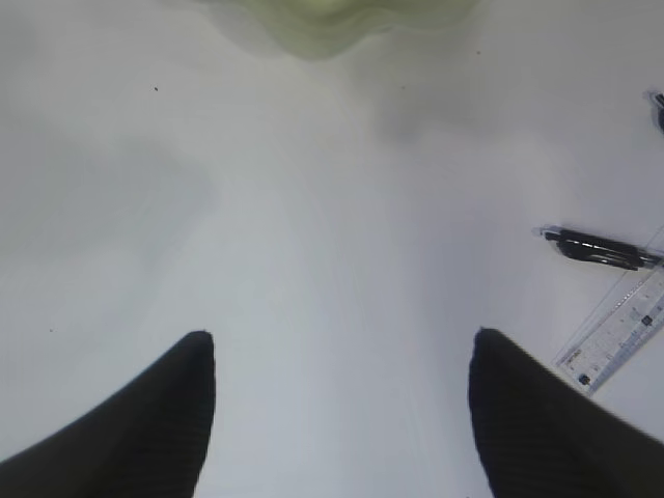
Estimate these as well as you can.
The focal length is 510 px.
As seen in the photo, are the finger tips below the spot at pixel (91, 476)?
No.

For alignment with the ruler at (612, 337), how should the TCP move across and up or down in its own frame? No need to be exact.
Right 16cm; down 10cm.

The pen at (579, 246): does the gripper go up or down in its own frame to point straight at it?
Down.

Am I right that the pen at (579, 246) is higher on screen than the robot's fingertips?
Yes.

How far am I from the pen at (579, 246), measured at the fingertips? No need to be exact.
23cm.

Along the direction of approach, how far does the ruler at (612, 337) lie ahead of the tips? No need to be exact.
16cm.

